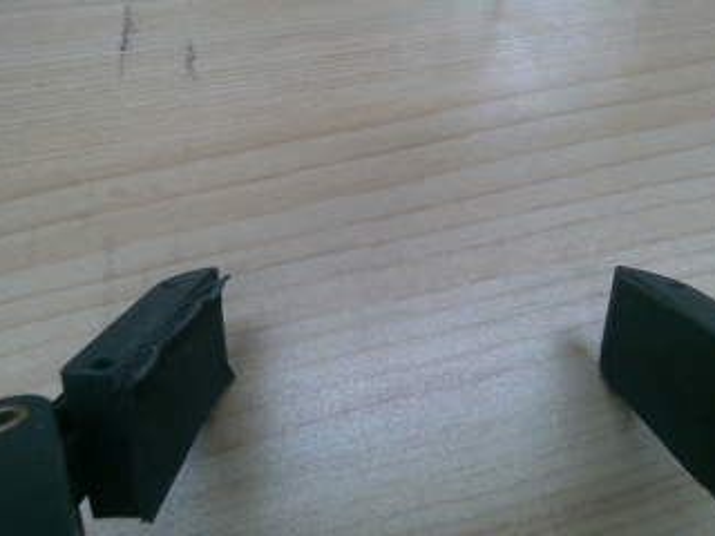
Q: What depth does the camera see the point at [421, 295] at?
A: 11 centimeters.
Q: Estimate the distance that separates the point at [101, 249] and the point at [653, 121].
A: 15 centimeters.
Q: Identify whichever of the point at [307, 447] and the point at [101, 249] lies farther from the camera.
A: The point at [101, 249].
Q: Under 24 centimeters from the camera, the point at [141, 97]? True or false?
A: True.
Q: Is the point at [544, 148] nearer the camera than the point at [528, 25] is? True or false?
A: True.
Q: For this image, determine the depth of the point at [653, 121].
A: 13 centimeters.
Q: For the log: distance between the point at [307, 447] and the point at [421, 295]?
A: 4 centimeters.
